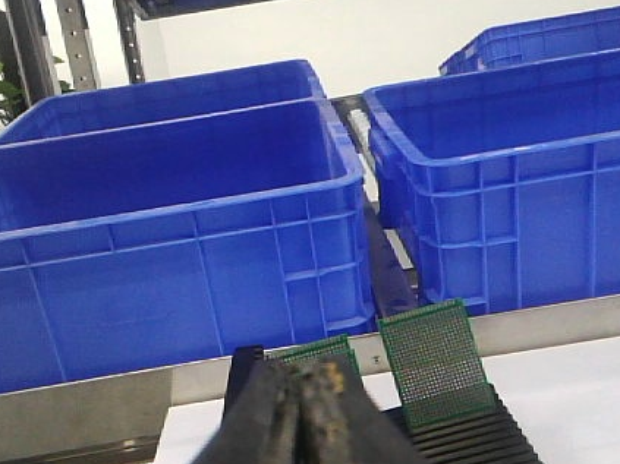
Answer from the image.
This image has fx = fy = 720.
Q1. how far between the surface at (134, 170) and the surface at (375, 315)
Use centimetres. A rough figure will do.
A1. around 38 cm

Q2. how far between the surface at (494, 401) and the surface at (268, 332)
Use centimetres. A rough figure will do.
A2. around 22 cm

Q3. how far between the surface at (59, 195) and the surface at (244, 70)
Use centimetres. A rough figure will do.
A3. around 39 cm

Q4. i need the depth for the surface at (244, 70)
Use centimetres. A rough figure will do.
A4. around 114 cm

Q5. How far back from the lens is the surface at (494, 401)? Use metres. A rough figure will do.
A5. around 0.48 m

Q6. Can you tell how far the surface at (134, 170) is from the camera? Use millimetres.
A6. around 877 mm

